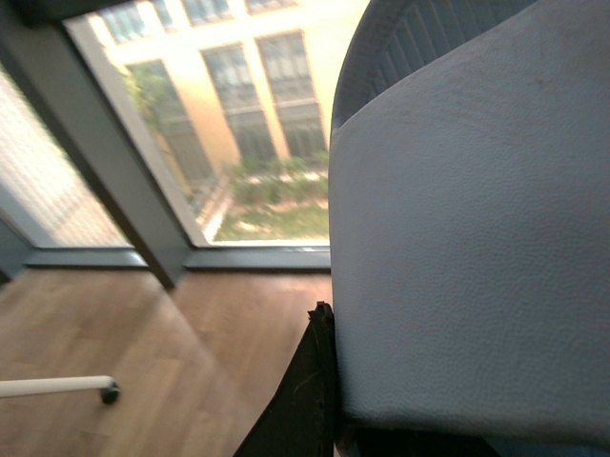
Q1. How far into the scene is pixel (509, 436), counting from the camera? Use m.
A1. Maybe 0.056 m.

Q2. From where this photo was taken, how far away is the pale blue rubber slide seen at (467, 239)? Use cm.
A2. Roughly 6.3 cm.

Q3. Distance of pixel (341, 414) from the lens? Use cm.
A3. 7.2 cm from the camera.

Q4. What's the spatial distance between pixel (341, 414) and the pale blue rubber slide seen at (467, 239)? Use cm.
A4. Close to 4.0 cm.

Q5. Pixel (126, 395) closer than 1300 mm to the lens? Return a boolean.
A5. True

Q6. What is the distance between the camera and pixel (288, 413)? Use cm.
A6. Looks like 6.2 cm.

